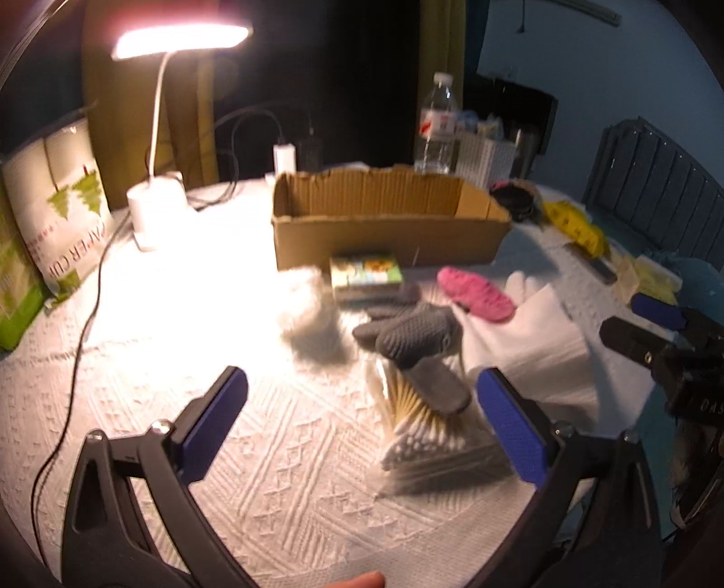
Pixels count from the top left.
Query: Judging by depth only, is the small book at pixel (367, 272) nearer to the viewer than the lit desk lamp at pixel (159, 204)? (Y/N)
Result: Y
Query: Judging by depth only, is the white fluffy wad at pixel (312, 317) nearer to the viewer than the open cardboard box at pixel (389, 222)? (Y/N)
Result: Y
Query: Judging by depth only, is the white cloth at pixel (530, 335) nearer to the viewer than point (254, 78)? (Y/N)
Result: Y
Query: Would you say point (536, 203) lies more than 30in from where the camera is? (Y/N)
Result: N
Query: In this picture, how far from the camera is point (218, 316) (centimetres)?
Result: 22.9cm
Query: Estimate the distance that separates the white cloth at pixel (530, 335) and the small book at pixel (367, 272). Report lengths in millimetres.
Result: 150mm
